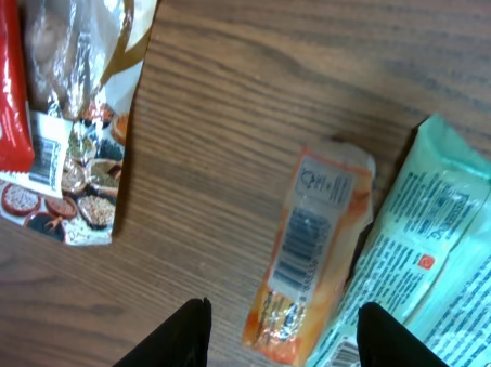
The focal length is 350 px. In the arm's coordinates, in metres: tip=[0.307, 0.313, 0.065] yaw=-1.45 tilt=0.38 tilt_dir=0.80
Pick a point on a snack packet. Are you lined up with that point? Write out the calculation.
Snack packet: pixel (326, 209)
Where the gripper would land: (299, 292)
Offset right in the picture ≈ 0.008 m
Offset up in the picture ≈ 0.027 m
Picture right, in the arm's axes = (cos(yaw), sin(yaw)) = (cos(-1.45), sin(-1.45)) = (0.121, -0.993)
Picture up, in the arm's axes = (-sin(yaw), cos(yaw)) = (0.993, 0.121)
Move = offset right × picture right + offset up × picture up = 0.008 × (0.121, -0.993) + 0.027 × (0.993, 0.121) = (0.028, -0.005) m
Goal = tip + move = (0.307, 0.313) + (0.028, -0.005) = (0.335, 0.308) m
Length of the move = √(0.028² + (-0.005)²) = 0.028 m
Lined up (within 0.02 m)? 0.028 ≥ 0.02, so no
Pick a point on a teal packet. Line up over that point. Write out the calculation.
Teal packet: pixel (488, 261)
Where the gripper would land: (299, 292)
Offset right in the picture ≈ 0.062 m
Offset up in the picture ≈ 0.006 m
Picture right, in the arm's axes = (cos(yaw), sin(yaw)) = (cos(-1.45), sin(-1.45)) = (0.121, -0.993)
Picture up, in the arm's axes = (-sin(yaw), cos(yaw)) = (0.993, 0.121)
Move = offset right × picture right + offset up × picture up = 0.062 × (0.121, -0.993) + 0.006 × (0.993, 0.121) = (0.013, -0.061) m
Goal = tip + move = (0.307, 0.313) + (0.013, -0.061) = (0.320, 0.252) m
Length of the move = √(0.013² + (-0.061)²) = 0.062 m
Lined up already (within 0.02 m)? 0.062 ≥ 0.02, so no
